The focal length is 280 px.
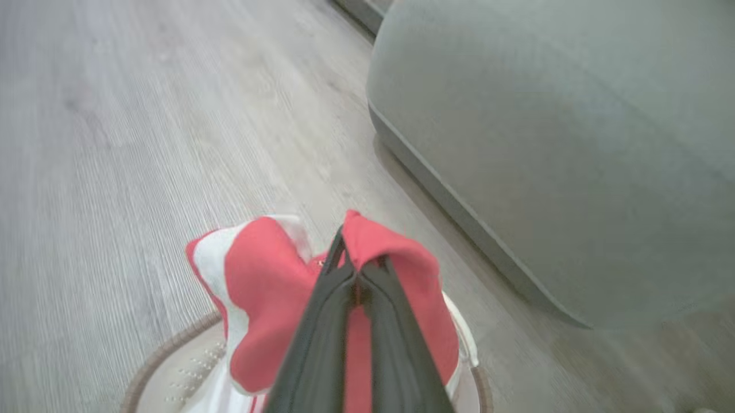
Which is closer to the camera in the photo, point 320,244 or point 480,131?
point 480,131

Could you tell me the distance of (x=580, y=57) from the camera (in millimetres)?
297

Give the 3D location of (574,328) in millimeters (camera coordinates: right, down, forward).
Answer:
(382, 243, 496)

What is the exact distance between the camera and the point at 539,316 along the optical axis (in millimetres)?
498

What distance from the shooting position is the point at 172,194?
0.489 metres

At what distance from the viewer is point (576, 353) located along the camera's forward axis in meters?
0.472

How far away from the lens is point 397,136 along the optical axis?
51.0 cm

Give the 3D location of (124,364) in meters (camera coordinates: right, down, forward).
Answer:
(-0.311, 0.218, 0.345)

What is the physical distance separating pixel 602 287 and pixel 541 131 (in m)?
0.205

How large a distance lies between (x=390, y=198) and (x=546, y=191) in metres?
0.297

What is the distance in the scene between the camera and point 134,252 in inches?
16.69

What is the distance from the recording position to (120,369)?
1.119 ft

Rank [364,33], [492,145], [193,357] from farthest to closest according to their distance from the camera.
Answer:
[364,33] > [492,145] > [193,357]

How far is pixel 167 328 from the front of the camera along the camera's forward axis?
376 millimetres

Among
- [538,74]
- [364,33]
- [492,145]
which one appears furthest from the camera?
[364,33]

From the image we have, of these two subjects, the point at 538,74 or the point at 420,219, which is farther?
the point at 420,219

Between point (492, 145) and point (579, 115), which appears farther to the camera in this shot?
point (492, 145)

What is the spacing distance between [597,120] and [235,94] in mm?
690

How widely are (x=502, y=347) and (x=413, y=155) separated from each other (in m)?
0.355

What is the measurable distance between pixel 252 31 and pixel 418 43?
656mm

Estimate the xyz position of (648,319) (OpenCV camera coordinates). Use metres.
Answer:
(0.354, 0.154, 0.329)

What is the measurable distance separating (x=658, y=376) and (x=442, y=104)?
635 mm

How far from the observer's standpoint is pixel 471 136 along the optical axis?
0.386 metres
